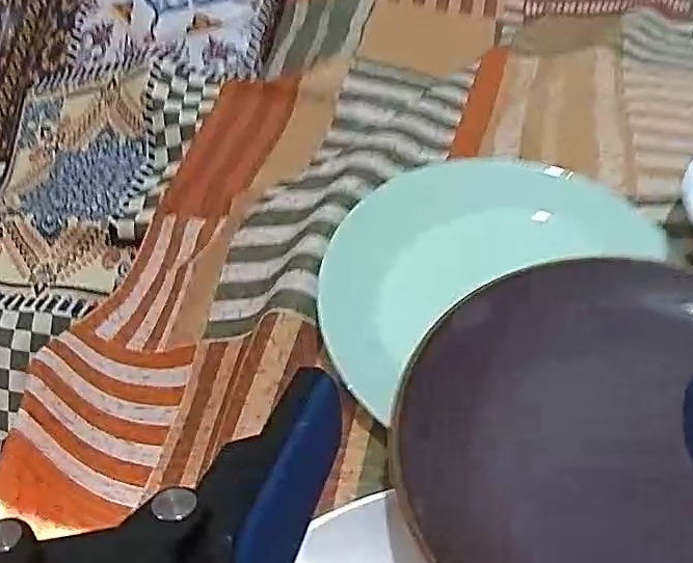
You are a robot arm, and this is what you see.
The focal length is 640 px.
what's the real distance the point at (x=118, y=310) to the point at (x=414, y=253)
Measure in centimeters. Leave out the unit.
20.3

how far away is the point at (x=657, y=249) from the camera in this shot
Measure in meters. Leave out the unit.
0.300

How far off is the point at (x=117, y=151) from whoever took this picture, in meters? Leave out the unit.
0.527

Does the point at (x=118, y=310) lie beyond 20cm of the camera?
yep

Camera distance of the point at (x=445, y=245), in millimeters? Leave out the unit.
324

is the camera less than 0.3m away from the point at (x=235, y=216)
nope

